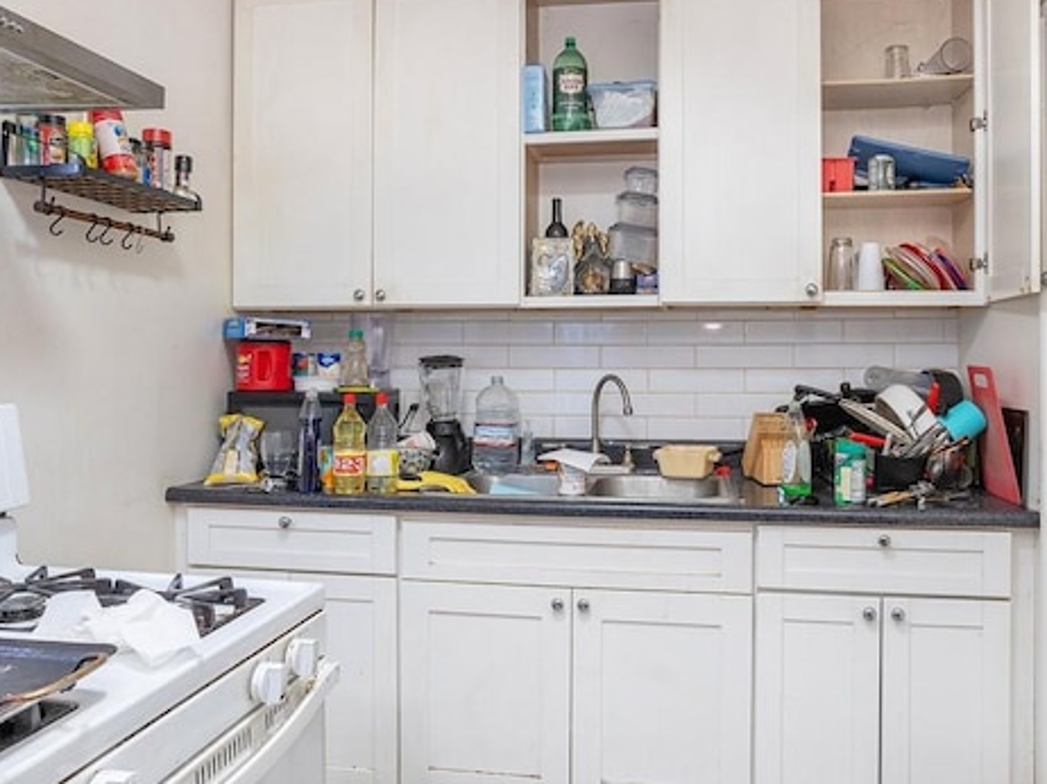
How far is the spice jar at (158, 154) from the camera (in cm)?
185.2
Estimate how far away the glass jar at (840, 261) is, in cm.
224.8
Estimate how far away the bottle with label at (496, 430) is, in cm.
237.5
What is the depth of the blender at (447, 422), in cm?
242.6
